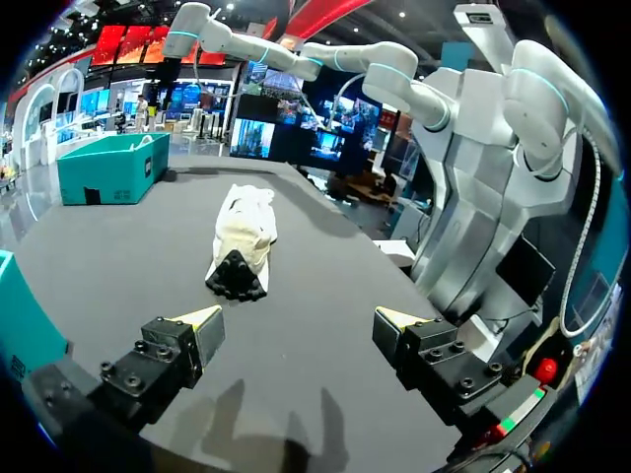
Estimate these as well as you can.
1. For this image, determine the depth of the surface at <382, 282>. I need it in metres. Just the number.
0.391
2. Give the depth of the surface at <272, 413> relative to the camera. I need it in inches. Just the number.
5.9
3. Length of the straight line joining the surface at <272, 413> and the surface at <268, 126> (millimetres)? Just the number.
2476
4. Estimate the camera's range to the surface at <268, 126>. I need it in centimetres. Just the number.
212.7
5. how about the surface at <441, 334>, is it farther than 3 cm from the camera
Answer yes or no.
Yes.
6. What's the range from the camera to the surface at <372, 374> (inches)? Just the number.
8.4
